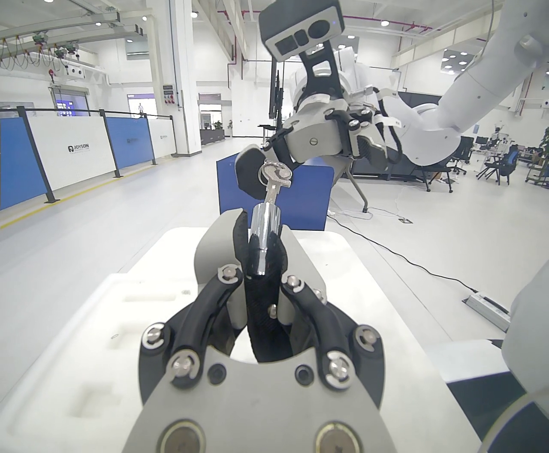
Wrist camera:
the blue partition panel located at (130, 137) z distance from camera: 162.7 inches
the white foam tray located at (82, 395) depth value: 8.7 inches
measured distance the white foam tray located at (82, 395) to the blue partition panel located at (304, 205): 27.0 inches
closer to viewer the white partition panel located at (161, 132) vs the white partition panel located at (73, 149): the white partition panel located at (73, 149)
